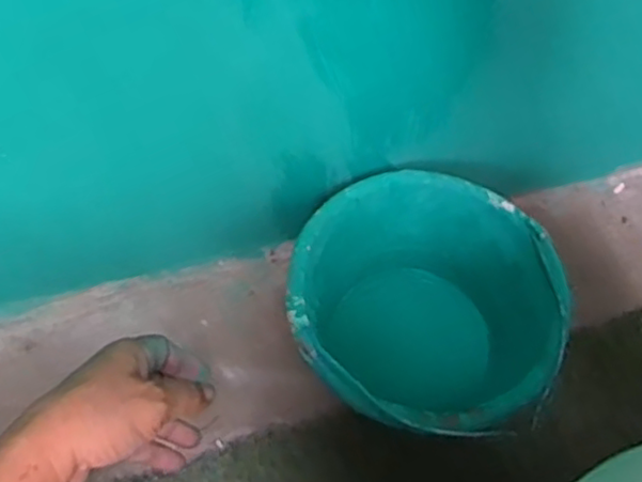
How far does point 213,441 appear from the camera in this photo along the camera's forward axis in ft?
2.331

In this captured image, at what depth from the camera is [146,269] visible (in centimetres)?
76.5

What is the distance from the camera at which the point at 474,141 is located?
2.310 ft

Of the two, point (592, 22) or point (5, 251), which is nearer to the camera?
point (592, 22)

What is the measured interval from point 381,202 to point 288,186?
0.093 m

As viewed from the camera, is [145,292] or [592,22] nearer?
[592,22]

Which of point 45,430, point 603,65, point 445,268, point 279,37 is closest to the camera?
point 45,430

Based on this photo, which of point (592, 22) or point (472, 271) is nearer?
point (592, 22)

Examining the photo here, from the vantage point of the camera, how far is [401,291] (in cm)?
74.2

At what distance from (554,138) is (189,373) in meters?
0.487

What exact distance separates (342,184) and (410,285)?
0.132m

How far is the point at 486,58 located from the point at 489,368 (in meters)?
0.331

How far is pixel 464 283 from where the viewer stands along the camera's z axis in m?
0.741

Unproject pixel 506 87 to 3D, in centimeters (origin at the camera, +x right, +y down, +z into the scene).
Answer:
(17.7, -14.6, 64.9)

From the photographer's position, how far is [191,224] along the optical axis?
0.731 meters

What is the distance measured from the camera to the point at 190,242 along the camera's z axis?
75.2 centimetres

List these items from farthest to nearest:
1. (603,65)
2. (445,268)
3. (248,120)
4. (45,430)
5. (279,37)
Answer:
(445,268) > (603,65) > (248,120) > (279,37) > (45,430)

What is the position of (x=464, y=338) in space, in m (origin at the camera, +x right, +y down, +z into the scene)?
(0.153, 0.102, 0.749)

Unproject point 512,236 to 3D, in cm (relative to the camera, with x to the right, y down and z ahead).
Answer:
(18.5, -0.5, 67.0)

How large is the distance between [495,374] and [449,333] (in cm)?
6.4

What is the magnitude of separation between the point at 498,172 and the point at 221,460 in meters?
0.408

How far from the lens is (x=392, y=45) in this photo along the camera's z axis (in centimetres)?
55.0

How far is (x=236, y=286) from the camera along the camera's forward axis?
30.64 inches
